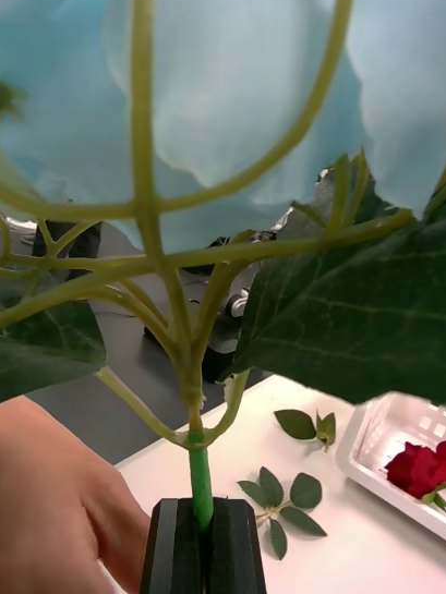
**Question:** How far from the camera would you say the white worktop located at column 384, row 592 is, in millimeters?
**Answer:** About 466 mm from the camera.

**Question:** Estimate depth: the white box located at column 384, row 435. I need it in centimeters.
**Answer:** Looks like 74.3 cm.

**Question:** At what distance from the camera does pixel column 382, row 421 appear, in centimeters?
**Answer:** Close to 75.6 cm.

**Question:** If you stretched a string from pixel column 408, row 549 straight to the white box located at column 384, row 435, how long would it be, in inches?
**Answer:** Approximately 9.1 in.

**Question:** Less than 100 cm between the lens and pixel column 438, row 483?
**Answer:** yep

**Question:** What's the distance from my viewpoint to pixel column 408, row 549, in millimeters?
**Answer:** Pixel column 408, row 549 sits about 531 mm away.

